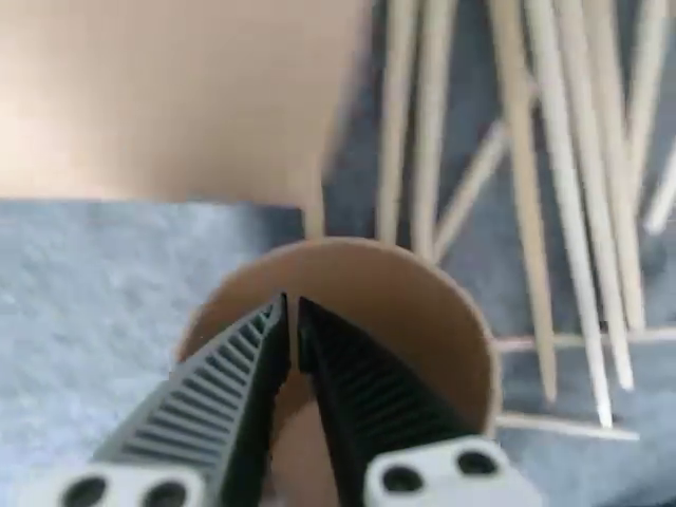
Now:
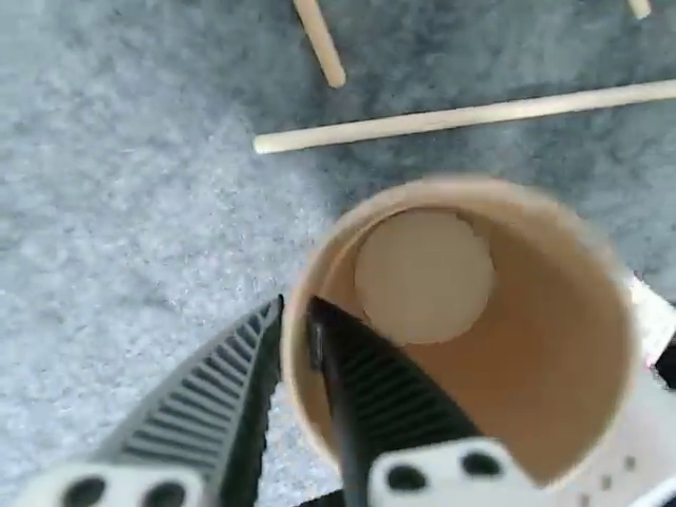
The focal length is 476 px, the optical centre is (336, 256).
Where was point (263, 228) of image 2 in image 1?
hidden
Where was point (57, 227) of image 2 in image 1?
[84, 372]
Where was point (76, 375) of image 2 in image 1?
[51, 453]
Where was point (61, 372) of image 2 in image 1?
[40, 448]
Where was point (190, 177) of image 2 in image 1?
hidden
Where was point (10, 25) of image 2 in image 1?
[110, 255]
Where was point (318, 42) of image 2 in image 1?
hidden
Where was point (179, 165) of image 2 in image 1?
hidden
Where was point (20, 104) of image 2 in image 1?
[94, 300]
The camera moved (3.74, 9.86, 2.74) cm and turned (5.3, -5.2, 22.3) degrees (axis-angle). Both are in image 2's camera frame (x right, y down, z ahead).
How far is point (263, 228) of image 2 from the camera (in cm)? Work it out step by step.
Match in image 1: hidden, so can't triangulate
Estimated depth ~ 16.7 cm
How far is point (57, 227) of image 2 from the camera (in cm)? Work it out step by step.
Match in image 1: (84, 372)
Lens distortion: small
Without the rotation = (84, 372) rotated by (-5.3, 5.2, -22.3) degrees = (198, 493)
Shift in y = 493 - 227 = 266 px
Pixels from centre = 493 - 256 = 237 px
Depth = (focal length * move down - pixels from centre * move ahead) / shift = (476 * 9.86 - 237 * 2.74) / 266 = (4693.36 - 649.38) / 266 = 4043.98 / 266 = 15.2 cm
